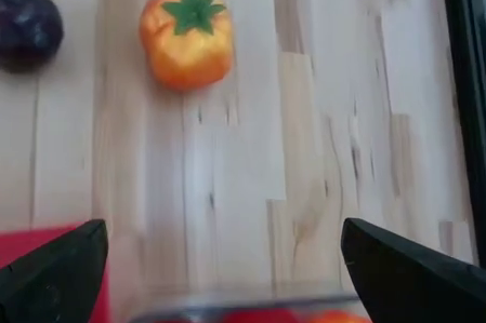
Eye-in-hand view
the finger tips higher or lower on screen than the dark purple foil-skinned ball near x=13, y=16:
lower
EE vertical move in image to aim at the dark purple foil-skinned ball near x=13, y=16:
up
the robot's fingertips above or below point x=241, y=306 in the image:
above
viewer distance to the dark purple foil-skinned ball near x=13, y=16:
24 centimeters
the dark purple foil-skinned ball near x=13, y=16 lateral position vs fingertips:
left 14 centimeters
